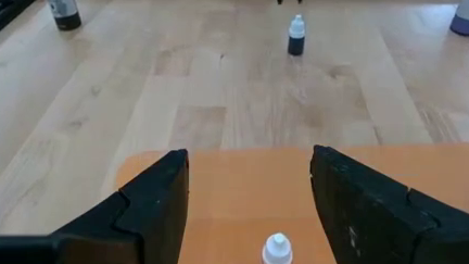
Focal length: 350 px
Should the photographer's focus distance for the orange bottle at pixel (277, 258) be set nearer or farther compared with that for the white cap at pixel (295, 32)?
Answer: Nearer
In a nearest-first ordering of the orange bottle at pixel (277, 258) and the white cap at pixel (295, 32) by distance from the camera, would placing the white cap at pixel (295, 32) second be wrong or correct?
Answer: Correct
